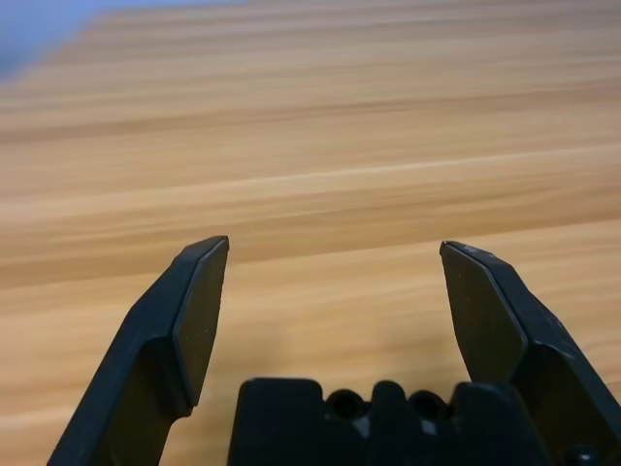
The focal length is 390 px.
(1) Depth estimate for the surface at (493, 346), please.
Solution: Roughly 3.5 inches from the viewpoint.
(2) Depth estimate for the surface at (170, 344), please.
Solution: Roughly 2.9 inches from the viewpoint.
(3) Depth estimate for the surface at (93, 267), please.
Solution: Roughly 8.2 inches from the viewpoint.
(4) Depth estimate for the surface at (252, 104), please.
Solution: Roughly 14.9 inches from the viewpoint.
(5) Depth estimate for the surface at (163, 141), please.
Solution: Roughly 12.8 inches from the viewpoint.
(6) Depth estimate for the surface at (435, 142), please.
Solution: Roughly 12.2 inches from the viewpoint.
